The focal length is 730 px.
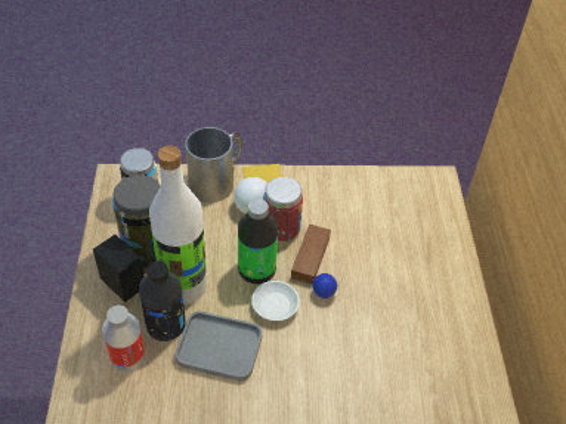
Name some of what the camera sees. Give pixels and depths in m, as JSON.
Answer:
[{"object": "jar", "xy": [136, 214], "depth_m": 1.109}, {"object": "tray", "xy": [219, 346], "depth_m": 1.119}, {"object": "bottle", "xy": [161, 303], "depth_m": 1.049}]

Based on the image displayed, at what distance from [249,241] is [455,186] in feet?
1.477

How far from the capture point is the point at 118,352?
1.045 meters

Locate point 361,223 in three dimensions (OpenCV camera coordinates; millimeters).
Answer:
(137, 21, 1293)

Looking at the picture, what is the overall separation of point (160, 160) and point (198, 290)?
0.911 feet

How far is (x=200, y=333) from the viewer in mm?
1133

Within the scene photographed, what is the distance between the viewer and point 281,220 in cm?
121.3

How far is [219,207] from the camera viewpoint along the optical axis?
1305 mm

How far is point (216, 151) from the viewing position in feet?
4.337

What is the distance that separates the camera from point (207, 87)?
9.155ft

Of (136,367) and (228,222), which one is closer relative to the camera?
(136,367)

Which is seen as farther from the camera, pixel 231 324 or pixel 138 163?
pixel 138 163

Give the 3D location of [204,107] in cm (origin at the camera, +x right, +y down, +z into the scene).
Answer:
(-29.2, -39.0, 271.8)

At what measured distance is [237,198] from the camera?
4.140 ft

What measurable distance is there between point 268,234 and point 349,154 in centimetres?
150.5

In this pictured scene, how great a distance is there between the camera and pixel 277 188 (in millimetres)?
1205

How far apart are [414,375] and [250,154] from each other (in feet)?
5.115
